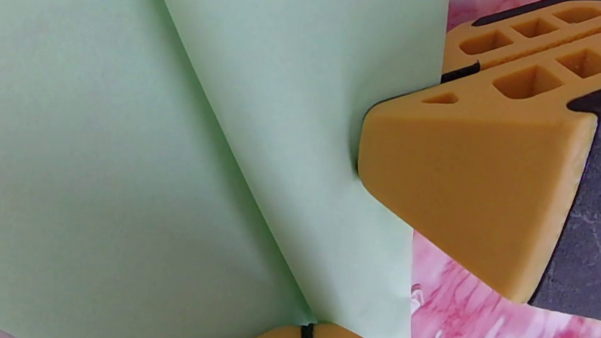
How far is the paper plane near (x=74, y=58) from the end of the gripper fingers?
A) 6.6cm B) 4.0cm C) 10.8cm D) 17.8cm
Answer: A
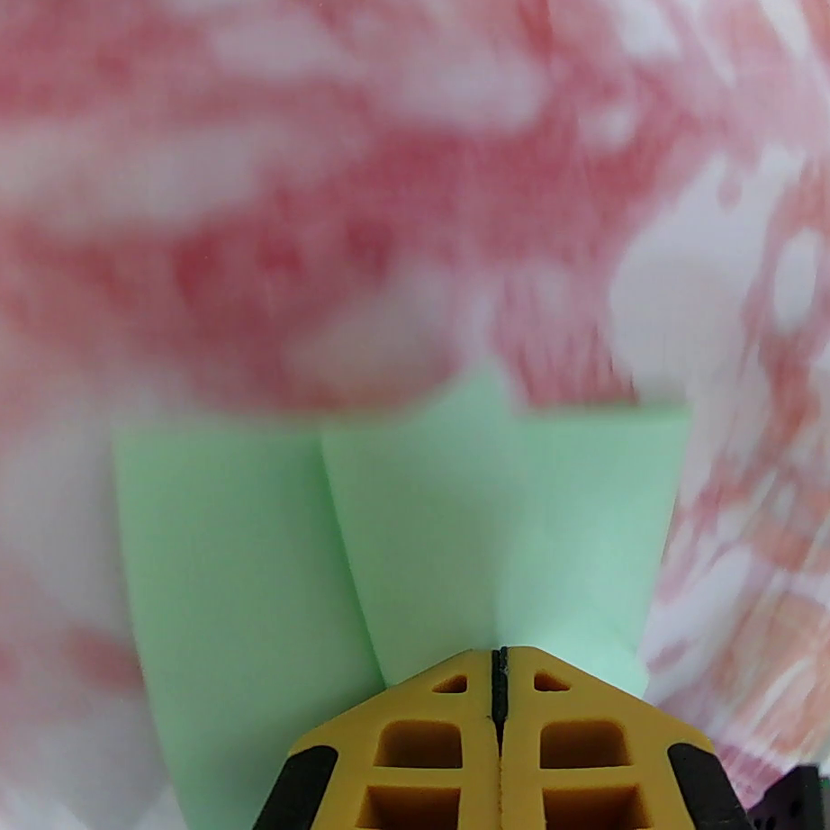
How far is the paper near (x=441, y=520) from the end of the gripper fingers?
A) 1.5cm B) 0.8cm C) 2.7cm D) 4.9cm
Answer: C
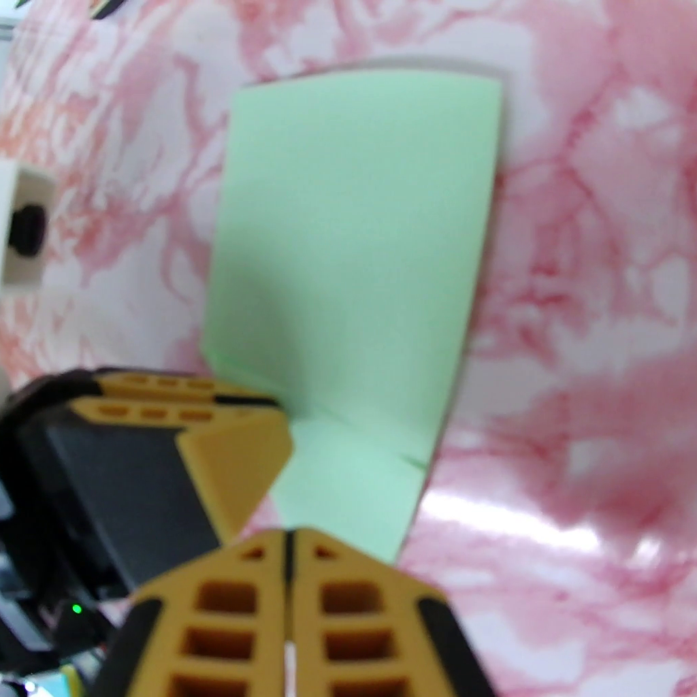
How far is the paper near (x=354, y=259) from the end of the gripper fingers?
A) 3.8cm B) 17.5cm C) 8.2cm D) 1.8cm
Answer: C
